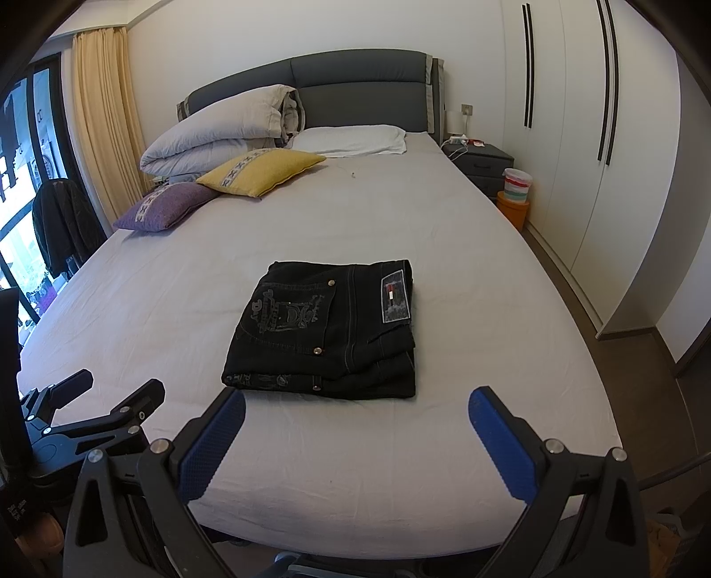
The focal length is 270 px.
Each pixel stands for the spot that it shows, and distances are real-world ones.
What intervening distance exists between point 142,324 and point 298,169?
0.822 m

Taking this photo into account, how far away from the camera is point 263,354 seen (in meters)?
0.326

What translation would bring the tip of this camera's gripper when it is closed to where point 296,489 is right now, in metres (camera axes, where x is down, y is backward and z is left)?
(0.153, -0.107, 0.064)

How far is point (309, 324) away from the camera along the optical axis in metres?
0.373

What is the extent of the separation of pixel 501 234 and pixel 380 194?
39.2 cm

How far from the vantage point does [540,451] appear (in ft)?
0.202

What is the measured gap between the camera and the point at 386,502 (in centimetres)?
22.3

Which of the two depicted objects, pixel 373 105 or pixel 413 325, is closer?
pixel 413 325

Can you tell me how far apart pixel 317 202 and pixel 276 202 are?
0.155 m

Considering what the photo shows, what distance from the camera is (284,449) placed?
27.2cm

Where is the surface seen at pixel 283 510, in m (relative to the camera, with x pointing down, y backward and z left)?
(0.208, -0.219, 0.076)

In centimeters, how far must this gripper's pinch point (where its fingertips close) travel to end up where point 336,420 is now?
19.2

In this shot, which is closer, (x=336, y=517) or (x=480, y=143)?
(x=336, y=517)

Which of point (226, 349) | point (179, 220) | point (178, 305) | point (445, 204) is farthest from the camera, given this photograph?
point (179, 220)

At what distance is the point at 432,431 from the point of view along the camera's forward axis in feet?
0.908

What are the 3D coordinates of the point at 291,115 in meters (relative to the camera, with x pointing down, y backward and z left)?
(-1.213, -1.364, 0.412)

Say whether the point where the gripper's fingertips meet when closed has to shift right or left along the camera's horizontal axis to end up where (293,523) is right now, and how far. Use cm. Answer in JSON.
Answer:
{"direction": "left", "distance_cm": 6.6}

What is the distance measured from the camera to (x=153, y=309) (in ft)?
1.564

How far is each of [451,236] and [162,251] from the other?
2.708ft

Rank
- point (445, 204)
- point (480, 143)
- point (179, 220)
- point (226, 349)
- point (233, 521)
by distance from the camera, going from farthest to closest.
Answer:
point (480, 143), point (179, 220), point (445, 204), point (226, 349), point (233, 521)

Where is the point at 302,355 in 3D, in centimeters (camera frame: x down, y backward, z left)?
(5.8, -32.9, 6.7)

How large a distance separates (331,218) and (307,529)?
0.658m

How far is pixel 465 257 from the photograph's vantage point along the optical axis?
51.5 cm

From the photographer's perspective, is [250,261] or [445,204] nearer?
[250,261]

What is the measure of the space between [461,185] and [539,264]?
0.496 m

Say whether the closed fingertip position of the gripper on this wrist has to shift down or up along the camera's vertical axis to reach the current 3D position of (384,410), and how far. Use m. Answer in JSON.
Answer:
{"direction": "down", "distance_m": 0.082}

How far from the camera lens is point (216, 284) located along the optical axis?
51.5 centimetres
